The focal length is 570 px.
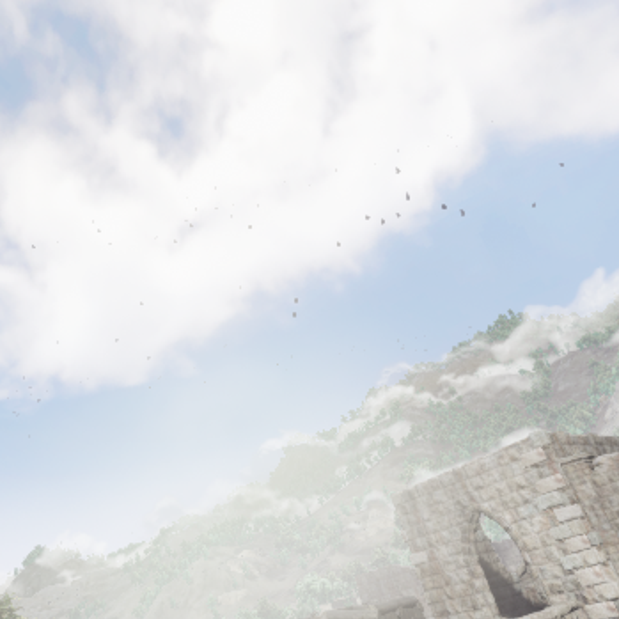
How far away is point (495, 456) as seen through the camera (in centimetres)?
1880

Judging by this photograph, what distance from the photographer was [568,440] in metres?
18.8

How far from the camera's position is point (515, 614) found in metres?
21.5

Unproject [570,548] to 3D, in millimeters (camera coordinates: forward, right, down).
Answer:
(16784, 6986, 6796)

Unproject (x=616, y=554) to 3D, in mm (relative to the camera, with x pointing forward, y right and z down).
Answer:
(16324, 7921, 6677)

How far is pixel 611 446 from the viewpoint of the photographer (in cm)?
2075

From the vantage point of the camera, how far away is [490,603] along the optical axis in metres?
18.1

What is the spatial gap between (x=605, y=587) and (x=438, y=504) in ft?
17.0

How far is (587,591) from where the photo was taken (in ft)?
53.6

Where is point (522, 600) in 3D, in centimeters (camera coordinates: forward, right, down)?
(2226, 770, 1112)

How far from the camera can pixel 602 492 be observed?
17.0 meters

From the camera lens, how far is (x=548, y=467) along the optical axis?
17.7 metres

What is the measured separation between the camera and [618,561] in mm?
16242
